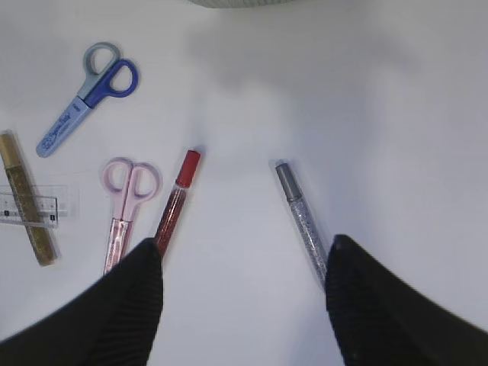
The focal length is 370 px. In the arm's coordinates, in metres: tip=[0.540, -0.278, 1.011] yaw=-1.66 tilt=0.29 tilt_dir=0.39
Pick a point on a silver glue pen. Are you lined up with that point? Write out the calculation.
Silver glue pen: at (303, 220)
Spot straight below the gripper: (269, 156)
Gap right in the image ≈ 0.031 m
Gap up in the image ≈ -0.053 m
Image right, in the arm's axes = (cos(yaw), sin(yaw)) = (cos(-1.66), sin(-1.66)) = (-0.089, -0.996)
Image up, in the arm's axes = (-sin(yaw), cos(yaw)) = (0.996, -0.089)
Move = gap right * image right + gap up * image up = 0.031 * (-0.089, -0.996) + (-0.053) * (0.996, -0.089) = (-0.056, -0.026) m
Goal = tip + move = (0.540, -0.278) + (-0.056, -0.026) = (0.484, -0.304) m
Distance to move = sqrt((-0.056)^2 + (-0.026)^2) = 0.062 m
Lined up (within 0.02 m)? 0.062 >= 0.02, so no
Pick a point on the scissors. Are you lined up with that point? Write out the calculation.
Scissors: at (97, 88)
Spot straight below the gripper: (269, 156)
Gap right in the image ≈ -0.156 m
Gap up in the image ≈ 0.059 m
Image right, in the arm's axes = (cos(yaw), sin(yaw)) = (cos(-1.66), sin(-1.66)) = (-0.089, -0.996)
Image up, in the arm's axes = (-sin(yaw), cos(yaw)) = (0.996, -0.089)
Move = gap right * image right + gap up * image up = -0.156 * (-0.089, -0.996) + 0.059 * (0.996, -0.089) = (0.073, 0.150) m
Goal = tip + move = (0.540, -0.278) + (0.073, 0.150) = (0.613, -0.128) m
Distance to move = sqrt(0.073^2 + 0.150^2) = 0.167 m
Lined up (within 0.02 m)? 0.167 >= 0.02, so no
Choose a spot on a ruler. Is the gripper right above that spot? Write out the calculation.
Ruler: at (46, 203)
Spot straight below the gripper: (269, 156)
Gap right in the image ≈ -0.212 m
Gap up in the image ≈ -0.049 m
Image right, in the arm's axes = (cos(yaw), sin(yaw)) = (cos(-1.66), sin(-1.66)) = (-0.089, -0.996)
Image up, in the arm's axes = (-sin(yaw), cos(yaw)) = (0.996, -0.089)
Move = gap right * image right + gap up * image up = -0.212 * (-0.089, -0.996) + (-0.049) * (0.996, -0.089) = (-0.030, 0.216) m
Goal = tip + move = (0.540, -0.278) + (-0.030, 0.216) = (0.510, -0.062) m
Distance to move = sqrt((-0.030)^2 + 0.216^2) = 0.218 m
Lined up (within 0.02 m)? 0.218 >= 0.02, so no
